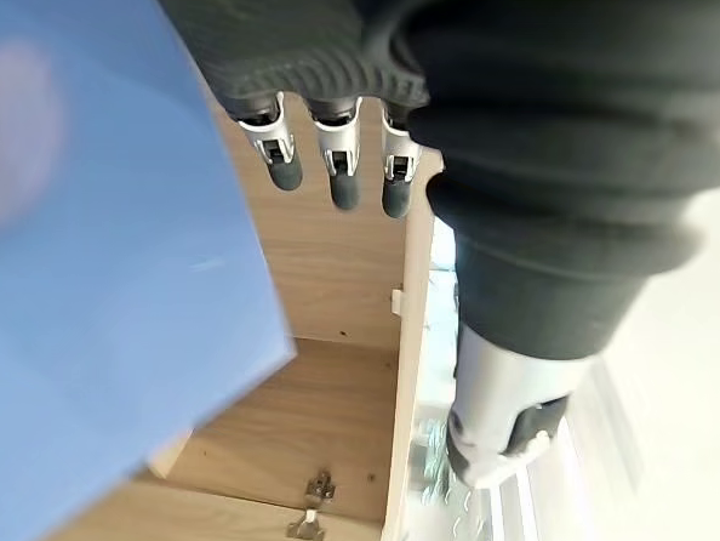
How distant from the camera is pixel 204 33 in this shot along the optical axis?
0.251ft

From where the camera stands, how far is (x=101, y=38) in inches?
6.02

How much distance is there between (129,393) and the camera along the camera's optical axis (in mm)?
202

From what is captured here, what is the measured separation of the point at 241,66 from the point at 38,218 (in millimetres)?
131

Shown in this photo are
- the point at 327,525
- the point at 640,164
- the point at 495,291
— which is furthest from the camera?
the point at 327,525

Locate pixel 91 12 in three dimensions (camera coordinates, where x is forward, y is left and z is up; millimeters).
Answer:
(149, 99, 95)

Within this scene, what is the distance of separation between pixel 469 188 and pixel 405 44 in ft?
0.079

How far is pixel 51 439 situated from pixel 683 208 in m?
0.252

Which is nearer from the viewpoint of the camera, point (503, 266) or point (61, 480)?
point (503, 266)

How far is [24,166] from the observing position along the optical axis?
151mm

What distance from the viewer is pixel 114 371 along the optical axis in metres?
0.201

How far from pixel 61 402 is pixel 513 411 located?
0.212 meters

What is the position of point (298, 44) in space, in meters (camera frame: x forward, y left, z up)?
(0.073, 0.011, 0.041)

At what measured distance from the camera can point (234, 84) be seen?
91mm

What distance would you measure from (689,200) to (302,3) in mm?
66

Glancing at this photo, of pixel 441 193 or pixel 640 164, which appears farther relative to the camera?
pixel 441 193

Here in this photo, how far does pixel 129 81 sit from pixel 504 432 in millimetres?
186

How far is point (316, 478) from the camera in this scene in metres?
0.590

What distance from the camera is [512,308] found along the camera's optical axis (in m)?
0.067

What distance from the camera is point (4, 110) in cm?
14.4

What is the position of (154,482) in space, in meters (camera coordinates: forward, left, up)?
(0.603, 0.329, -0.340)

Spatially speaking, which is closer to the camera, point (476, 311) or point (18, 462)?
point (476, 311)

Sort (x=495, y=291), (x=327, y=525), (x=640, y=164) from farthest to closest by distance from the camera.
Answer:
(x=327, y=525) → (x=495, y=291) → (x=640, y=164)
